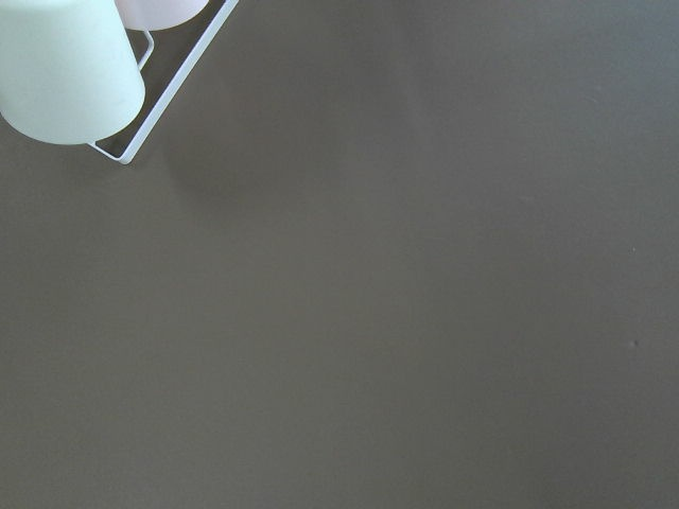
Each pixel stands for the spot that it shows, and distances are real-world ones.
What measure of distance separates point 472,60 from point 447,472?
0.305 m

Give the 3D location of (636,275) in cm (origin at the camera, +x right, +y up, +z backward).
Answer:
(22.2, -1.3, -36.9)

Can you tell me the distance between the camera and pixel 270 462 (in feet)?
1.175

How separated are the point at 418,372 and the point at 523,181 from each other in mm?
162

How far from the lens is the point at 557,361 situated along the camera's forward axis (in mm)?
366

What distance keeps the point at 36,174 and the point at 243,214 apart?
5.98 inches

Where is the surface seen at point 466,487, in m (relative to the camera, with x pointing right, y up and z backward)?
(0.093, -0.169, -0.362)

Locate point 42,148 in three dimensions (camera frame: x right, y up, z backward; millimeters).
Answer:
(-215, 79, -357)

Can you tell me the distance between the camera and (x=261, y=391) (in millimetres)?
359

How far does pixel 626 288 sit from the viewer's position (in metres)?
0.369

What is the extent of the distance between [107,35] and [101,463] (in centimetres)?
28.7

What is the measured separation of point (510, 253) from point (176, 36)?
293 millimetres

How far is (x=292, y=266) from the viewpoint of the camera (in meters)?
0.361

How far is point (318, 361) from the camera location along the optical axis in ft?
1.183

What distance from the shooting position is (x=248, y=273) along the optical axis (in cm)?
36.0

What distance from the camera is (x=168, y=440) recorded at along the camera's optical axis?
35.6 cm

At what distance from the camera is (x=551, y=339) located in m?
0.366

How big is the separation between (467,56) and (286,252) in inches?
7.81
